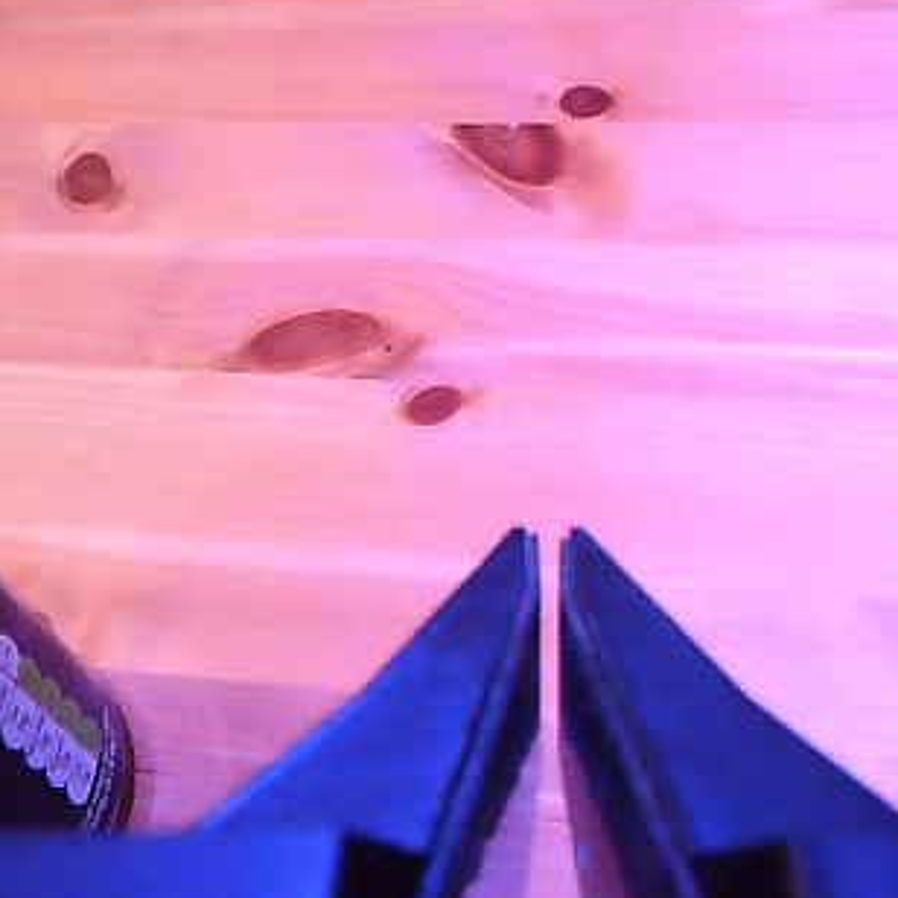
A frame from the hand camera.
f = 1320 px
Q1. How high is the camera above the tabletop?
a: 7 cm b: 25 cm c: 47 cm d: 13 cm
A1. b: 25 cm

